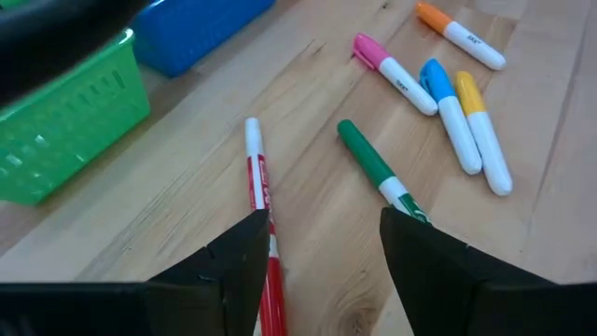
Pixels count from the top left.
In camera coordinates, the red marker located at (254, 177) has a depth of 160mm.
In camera coordinates, the spot at (331, 109) has a depth of 197mm.
In camera coordinates, the green marker located at (372, 170) has a depth of 159mm.
In camera coordinates, the spot at (439, 124) has a depth of 184mm.
In camera coordinates, the spot at (18, 261) has a depth of 151mm.
In camera coordinates, the spot at (393, 188) has a depth of 151mm.
The real-world distance between the spot at (439, 124) and the spot at (444, 51) is approximately 74mm.
From where the picture was taken, the spot at (382, 113) is about 192mm away.
